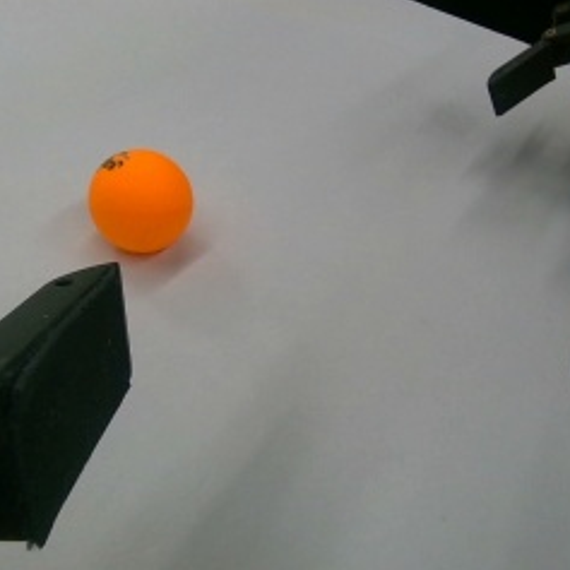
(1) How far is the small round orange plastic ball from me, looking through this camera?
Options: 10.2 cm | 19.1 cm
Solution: 19.1 cm
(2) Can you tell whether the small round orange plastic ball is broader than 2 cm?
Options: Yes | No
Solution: Yes
